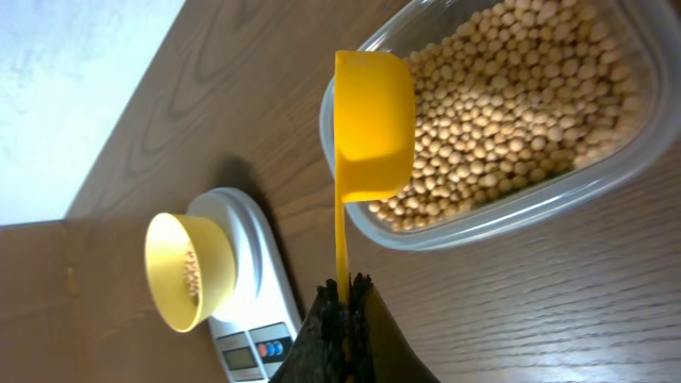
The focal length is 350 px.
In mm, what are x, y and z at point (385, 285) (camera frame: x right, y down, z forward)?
(39, 78, 281)

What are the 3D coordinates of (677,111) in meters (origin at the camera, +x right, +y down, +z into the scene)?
(0.115, -0.027, 0.116)

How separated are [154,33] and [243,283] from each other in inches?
15.08

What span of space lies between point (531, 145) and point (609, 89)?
0.040m

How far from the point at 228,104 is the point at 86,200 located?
601mm

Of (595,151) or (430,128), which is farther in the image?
(430,128)

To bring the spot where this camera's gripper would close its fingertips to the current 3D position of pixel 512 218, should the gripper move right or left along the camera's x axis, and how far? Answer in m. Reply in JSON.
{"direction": "right", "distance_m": 0.078}

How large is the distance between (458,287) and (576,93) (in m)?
0.143

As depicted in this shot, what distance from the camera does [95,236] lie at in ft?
2.503

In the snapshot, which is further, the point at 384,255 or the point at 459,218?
the point at 384,255

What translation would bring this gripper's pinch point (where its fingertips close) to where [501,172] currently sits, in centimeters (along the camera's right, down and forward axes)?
(8.4, -4.3, 8.1)

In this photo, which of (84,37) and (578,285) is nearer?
(578,285)

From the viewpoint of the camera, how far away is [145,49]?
50.7 centimetres

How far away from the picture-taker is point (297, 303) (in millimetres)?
350

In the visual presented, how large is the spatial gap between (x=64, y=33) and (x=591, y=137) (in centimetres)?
57.3

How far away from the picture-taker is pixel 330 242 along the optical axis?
1.039 ft

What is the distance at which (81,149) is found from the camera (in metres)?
0.681

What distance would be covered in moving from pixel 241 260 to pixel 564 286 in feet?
0.886

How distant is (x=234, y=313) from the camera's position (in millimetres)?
372

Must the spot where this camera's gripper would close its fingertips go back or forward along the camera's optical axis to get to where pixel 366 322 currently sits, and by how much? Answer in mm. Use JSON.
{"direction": "back", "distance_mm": 23}

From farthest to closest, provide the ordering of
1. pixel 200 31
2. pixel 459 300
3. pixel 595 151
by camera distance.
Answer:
pixel 200 31 > pixel 459 300 > pixel 595 151

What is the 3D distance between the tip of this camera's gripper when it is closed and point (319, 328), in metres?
0.020

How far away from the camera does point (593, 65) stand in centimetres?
15.9

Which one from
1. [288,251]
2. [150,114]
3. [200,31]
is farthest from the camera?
[150,114]

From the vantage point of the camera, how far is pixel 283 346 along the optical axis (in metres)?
0.339

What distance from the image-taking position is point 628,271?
183 millimetres

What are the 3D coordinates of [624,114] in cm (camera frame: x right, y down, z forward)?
(12.7, -3.3, 15.1)
